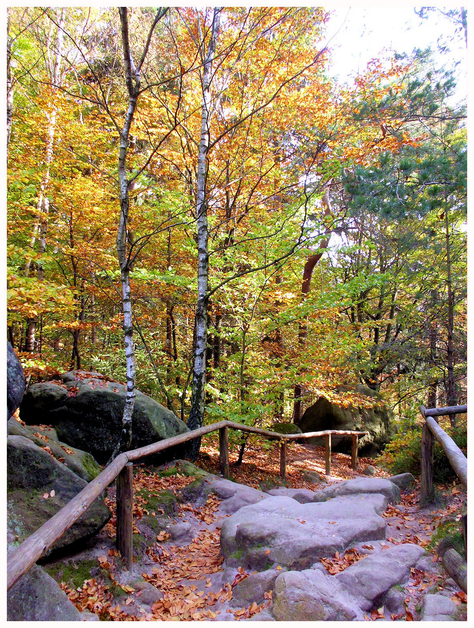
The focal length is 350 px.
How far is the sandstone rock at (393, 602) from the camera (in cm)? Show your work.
Endpoints: (397, 586), (397, 614)
Real size ≈ 19.2 cm
Size in the image = 614 - 586 = 28 px
Distance from the camera = focal length * real size / size in the image = 350 * 19.2 / 28 = 240.0 cm
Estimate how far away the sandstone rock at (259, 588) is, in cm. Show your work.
Endpoints: (232, 606), (283, 570)
Real size ≈ 47.1 cm
Size in the image = sqrt((283 - 232)^2 + (606 - 570)^2) = 62 px
Distance from the camera = focal length * real size / size in the image = 350 * 47.1 / 62 = 265.9 cm
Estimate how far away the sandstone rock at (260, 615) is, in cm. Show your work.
Endpoints: (245, 621), (275, 620)
Real size ≈ 19.7 cm
Size in the image = sqrt((275 - 245)^2 + (621 - 620)^2) = 30 px
Distance from the camera = focal length * real size / size in the image = 350 * 19.7 / 30 = 229.8 cm
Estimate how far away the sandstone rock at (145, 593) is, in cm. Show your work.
Endpoints: (134, 582), (155, 603)
Real size ≈ 23.9 cm
Size in the image = sqrt((155 - 134)^2 + (603 - 582)^2) = 30 px
Distance from the camera = focal length * real size / size in the image = 350 * 23.9 / 30 = 278.8 cm
